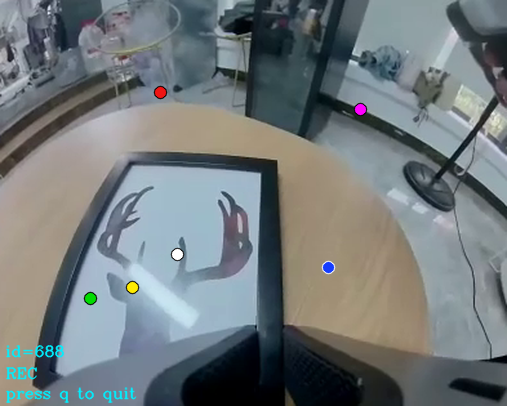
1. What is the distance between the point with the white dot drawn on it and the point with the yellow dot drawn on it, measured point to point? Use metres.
Going straight from the point with the white dot drawn on it to the point with the yellow dot drawn on it covers 0.039 meters.
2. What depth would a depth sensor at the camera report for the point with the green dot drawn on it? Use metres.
The distance between the lens and the point with the green dot drawn on it is 0.108 meters.
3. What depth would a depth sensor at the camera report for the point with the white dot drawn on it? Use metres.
From the viewpoint of this photo, the point with the white dot drawn on it is 0.127 meters away.
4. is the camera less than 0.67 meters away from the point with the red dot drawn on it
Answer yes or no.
No.
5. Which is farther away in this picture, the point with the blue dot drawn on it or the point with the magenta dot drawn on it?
Of the point with the blue dot drawn on it and the point with the magenta dot drawn on it, the more remote from the camera is the point with the magenta dot drawn on it.
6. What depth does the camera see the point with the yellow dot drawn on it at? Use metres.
In this image, the depth of the point with the yellow dot drawn on it is roughly 0.115 meters.
